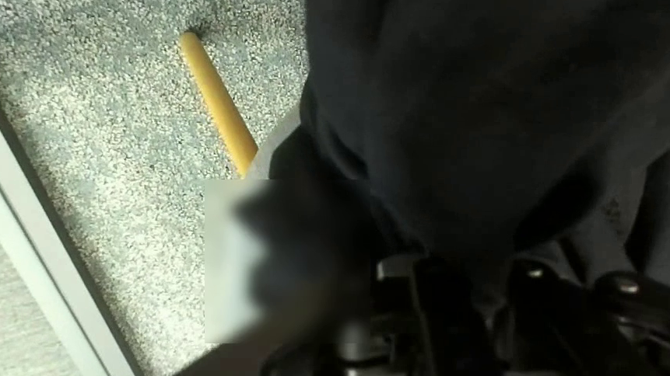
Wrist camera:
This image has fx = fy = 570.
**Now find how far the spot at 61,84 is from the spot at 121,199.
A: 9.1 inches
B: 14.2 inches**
A

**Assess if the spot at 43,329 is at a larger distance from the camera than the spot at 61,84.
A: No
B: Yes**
B

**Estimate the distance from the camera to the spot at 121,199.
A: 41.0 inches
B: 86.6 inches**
A

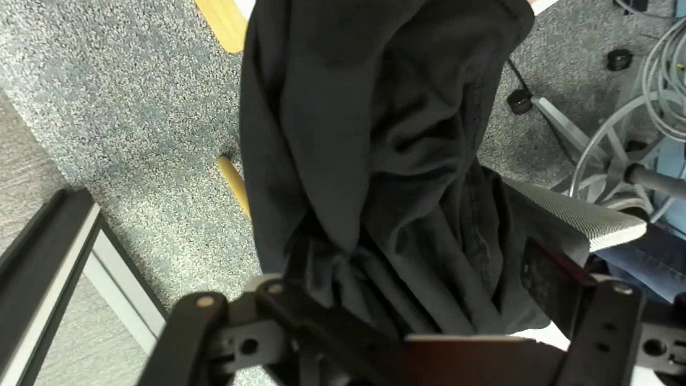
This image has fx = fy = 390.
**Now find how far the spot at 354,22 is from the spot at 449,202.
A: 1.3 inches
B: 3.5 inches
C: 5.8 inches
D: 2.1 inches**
C

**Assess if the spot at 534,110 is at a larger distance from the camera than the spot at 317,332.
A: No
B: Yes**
B

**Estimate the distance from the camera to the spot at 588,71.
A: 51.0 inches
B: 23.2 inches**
A

